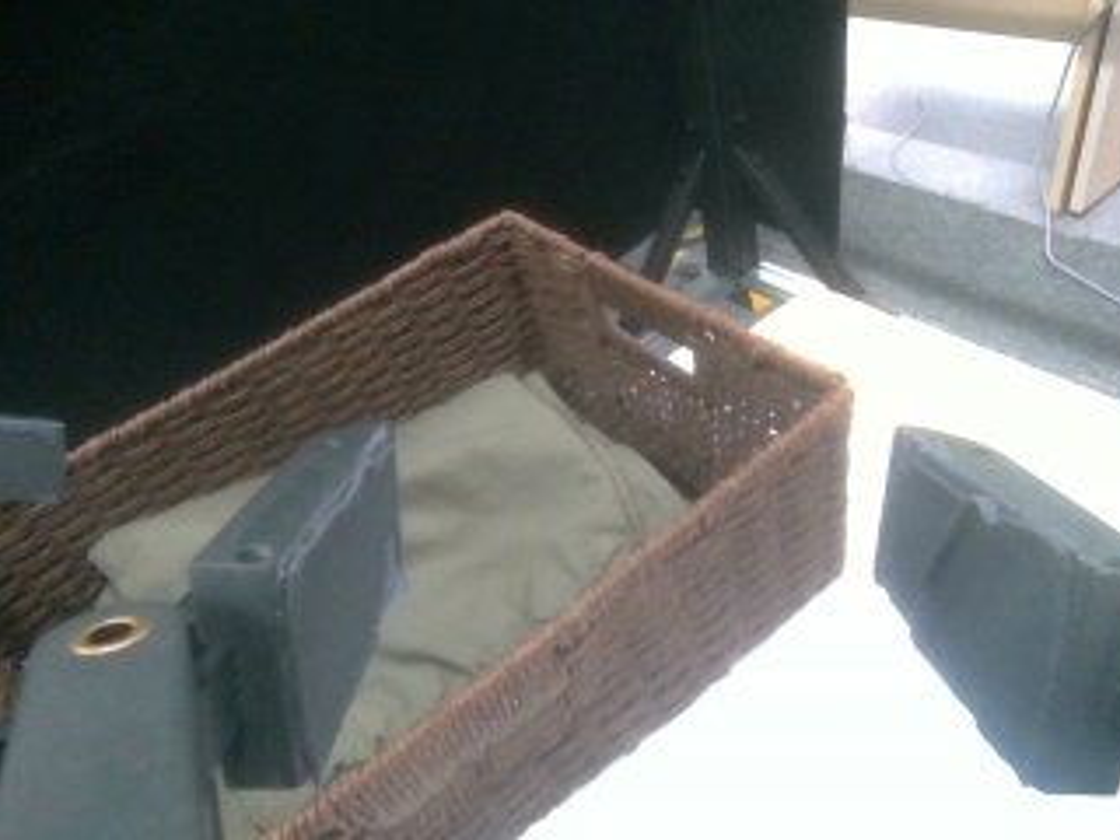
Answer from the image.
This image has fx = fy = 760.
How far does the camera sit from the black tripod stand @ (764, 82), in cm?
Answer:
129.6 cm
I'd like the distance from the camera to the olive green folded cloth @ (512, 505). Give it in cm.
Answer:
42.4 cm
